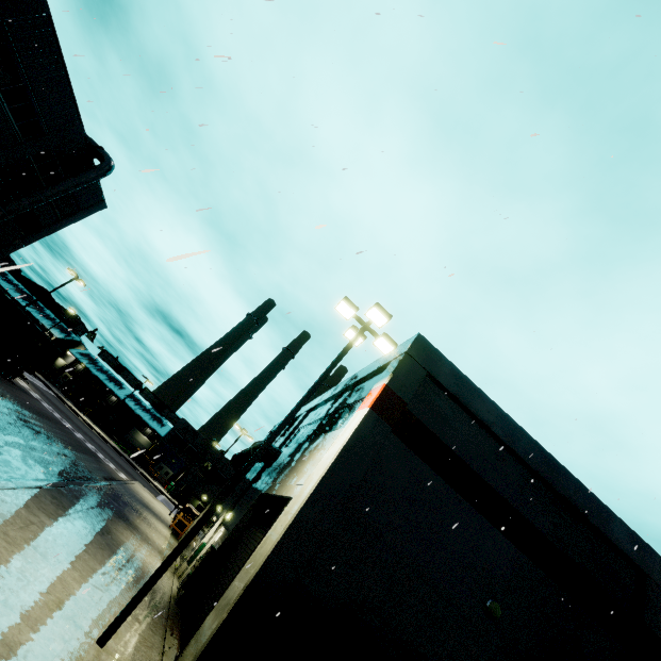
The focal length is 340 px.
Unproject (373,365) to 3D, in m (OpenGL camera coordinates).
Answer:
(1.85, -1.50, -14.34)

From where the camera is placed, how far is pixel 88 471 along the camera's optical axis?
2173cm

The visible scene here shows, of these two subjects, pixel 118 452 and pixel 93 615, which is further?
pixel 118 452

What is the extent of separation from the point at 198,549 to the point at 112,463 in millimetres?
24027

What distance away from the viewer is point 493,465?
11.3 meters

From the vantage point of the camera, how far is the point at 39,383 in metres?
45.3

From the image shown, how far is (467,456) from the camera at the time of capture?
436 inches

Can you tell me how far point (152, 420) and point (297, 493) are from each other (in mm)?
65624

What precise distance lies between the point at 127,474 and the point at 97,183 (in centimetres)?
2890

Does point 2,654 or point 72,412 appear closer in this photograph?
point 2,654

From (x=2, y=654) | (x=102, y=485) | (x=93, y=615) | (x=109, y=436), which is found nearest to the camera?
(x=2, y=654)

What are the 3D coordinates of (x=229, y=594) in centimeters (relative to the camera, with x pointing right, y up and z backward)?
(-230, -609, -790)

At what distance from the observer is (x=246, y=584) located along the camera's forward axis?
7563 millimetres

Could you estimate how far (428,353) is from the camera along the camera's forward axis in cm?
1177

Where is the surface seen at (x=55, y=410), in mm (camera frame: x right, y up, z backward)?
(-27706, -8157, -34671)

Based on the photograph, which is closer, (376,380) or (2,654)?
(2,654)

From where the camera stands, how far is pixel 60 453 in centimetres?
1941

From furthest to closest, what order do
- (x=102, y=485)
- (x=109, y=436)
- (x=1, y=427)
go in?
(x=109, y=436) > (x=102, y=485) > (x=1, y=427)

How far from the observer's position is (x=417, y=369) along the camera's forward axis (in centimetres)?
1140

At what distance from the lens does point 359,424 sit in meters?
9.92

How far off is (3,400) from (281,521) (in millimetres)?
20543

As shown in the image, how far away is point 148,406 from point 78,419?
25.9m

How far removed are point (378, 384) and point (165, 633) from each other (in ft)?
30.7
